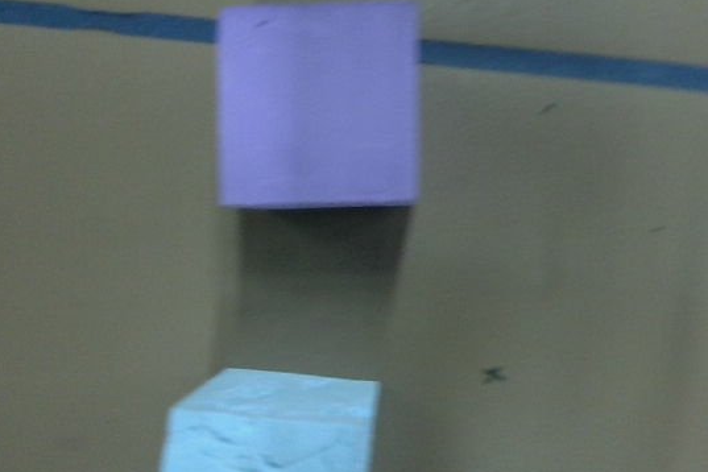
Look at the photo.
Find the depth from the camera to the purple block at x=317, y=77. I'd say 183 millimeters.
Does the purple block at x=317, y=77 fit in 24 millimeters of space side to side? no
